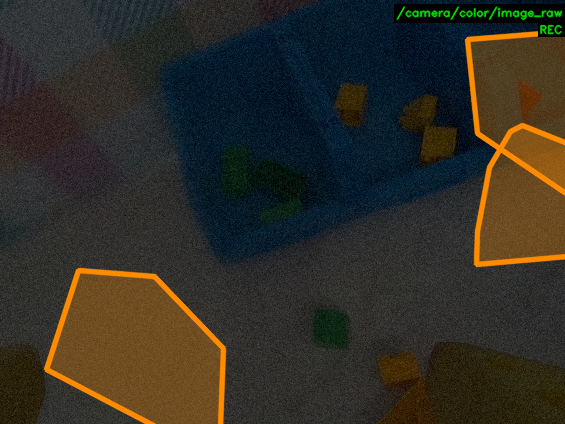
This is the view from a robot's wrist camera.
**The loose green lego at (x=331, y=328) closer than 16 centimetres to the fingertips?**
no

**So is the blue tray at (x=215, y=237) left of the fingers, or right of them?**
left

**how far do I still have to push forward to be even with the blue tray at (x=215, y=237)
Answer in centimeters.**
about 30.4 centimetres

